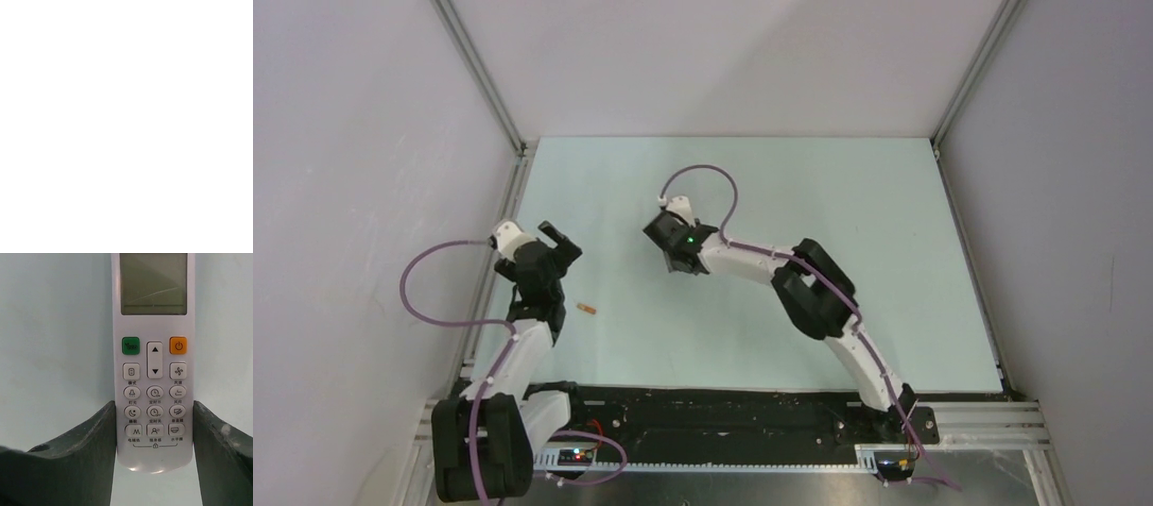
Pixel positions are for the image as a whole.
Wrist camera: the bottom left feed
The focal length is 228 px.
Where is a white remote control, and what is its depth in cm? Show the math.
Location: (154, 332)
Edges: (114, 363), (193, 363)
Span in the image = 193 − 114 = 79 px
Actual span ≈ 4.2 cm
Distance = focal length × actual span ÷ span in the image = 228 × 4.2 ÷ 79 = 12.1 cm
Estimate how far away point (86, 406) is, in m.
0.149
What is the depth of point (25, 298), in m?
0.136
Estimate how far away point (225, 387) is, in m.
0.156
